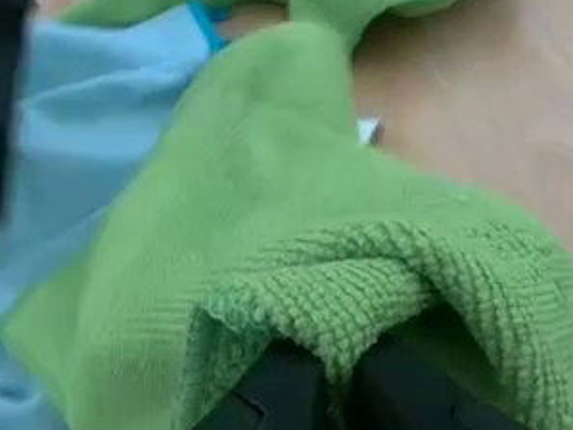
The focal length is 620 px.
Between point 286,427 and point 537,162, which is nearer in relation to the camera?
point 286,427

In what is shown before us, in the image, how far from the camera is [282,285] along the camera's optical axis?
0.306 ft

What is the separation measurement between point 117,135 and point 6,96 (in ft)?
0.290

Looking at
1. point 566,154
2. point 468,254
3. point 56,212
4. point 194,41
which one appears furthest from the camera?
point 194,41

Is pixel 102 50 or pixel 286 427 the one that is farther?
pixel 102 50

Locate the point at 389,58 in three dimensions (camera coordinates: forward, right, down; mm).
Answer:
(315, 52, -78)

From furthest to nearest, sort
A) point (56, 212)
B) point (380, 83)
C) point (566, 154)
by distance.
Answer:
point (380, 83), point (56, 212), point (566, 154)

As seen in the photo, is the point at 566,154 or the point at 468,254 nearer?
the point at 468,254

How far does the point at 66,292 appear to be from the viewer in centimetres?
23.9

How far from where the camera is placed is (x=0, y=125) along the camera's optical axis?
0.680 ft

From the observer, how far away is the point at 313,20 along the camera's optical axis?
12.71 inches

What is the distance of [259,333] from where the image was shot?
0.091 meters

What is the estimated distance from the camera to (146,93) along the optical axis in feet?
1.003

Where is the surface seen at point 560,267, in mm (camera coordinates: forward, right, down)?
(109, 47, 9)

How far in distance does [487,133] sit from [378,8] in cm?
8.2

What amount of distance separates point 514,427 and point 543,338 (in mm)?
37

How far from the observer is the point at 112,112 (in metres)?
0.303

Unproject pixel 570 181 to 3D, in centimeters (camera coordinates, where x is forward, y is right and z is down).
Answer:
(23.6, 10.6, -1.3)

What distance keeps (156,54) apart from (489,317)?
266 mm

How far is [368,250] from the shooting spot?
10.4 centimetres

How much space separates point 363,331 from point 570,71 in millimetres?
229

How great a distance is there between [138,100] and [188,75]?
2.8 cm

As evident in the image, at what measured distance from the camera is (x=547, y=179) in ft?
0.787
